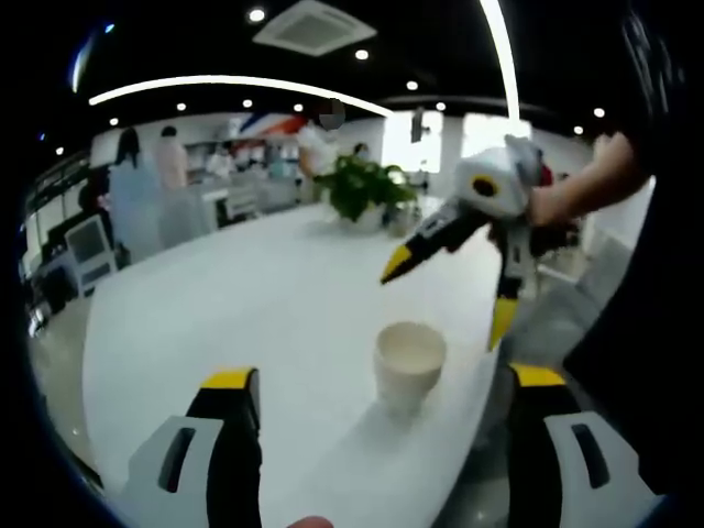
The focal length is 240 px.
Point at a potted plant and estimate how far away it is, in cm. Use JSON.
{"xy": [363, 187], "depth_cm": 76.8}
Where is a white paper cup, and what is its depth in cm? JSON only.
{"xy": [411, 351], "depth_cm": 22.8}
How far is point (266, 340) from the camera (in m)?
0.361
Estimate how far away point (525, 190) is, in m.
0.169
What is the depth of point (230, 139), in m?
3.785
